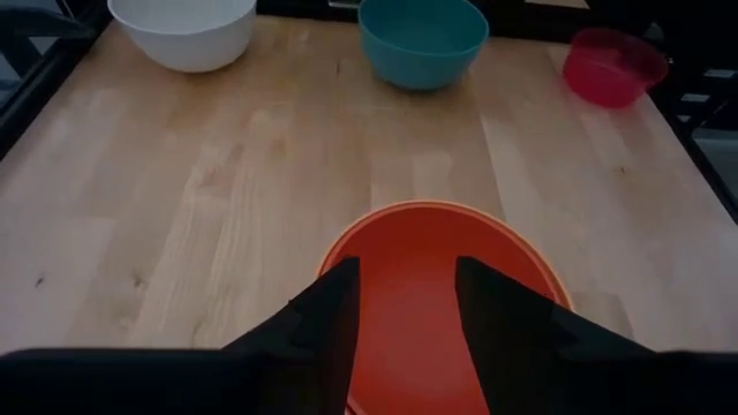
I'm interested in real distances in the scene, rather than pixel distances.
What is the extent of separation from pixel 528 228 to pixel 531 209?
2.5 cm

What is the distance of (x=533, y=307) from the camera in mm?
73

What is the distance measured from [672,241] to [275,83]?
0.461m

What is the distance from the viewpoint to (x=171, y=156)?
1.215ft

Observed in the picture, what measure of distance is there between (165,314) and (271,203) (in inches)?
4.94

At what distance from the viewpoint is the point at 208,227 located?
327 mm

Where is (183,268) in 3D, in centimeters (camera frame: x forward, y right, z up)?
(30.4, -15.4, -4.7)

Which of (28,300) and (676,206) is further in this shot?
(676,206)

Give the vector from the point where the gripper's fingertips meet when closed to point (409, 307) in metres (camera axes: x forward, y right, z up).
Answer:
(0.169, 0.018, -0.053)

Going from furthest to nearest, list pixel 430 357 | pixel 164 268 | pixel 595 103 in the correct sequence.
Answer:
pixel 595 103, pixel 164 268, pixel 430 357

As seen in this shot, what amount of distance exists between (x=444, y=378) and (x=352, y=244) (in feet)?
0.366

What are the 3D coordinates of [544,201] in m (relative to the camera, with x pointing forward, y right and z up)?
(0.378, 0.176, 0.010)

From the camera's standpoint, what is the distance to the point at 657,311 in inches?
12.45

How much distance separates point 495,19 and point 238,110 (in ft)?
1.323

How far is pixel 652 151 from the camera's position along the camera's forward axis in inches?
17.23

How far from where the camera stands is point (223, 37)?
15.85 inches

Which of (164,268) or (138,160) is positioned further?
(138,160)

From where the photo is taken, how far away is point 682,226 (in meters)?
0.375

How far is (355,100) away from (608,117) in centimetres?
32.0

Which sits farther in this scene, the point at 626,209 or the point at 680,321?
the point at 626,209

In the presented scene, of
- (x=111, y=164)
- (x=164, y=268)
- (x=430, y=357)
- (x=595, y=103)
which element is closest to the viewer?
(x=430, y=357)

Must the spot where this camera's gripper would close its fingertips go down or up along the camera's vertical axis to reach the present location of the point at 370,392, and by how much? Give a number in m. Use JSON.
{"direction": "down", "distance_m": 0.097}

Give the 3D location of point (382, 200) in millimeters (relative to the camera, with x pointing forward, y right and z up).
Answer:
(361, 10, 10)

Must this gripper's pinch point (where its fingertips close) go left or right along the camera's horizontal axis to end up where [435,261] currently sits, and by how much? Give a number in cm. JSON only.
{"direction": "right", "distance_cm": 3.8}

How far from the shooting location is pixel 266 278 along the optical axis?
0.304 metres

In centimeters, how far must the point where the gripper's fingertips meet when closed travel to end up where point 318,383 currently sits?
5.4

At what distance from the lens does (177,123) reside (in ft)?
1.306
